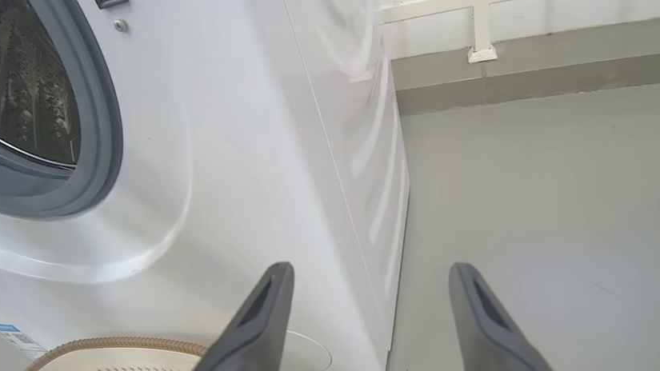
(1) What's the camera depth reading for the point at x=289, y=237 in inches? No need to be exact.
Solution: around 12 inches
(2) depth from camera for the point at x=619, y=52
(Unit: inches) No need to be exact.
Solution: around 32 inches
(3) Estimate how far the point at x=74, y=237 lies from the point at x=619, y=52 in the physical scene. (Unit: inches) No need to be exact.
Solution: around 41 inches
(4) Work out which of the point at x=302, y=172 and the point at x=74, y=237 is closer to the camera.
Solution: the point at x=302, y=172
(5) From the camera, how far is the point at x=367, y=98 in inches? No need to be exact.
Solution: around 17 inches
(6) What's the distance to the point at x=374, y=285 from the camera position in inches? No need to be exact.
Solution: around 15 inches
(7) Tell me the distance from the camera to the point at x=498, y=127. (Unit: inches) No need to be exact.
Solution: around 32 inches
